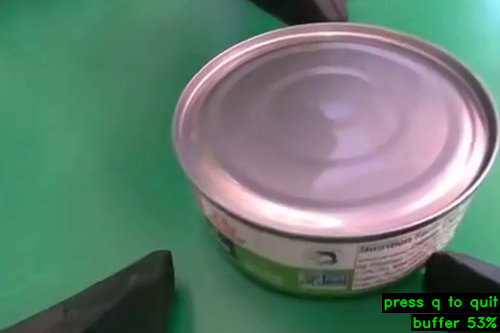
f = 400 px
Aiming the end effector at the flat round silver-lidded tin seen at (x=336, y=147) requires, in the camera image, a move up.
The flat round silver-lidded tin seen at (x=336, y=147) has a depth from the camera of 9.4 centimeters.
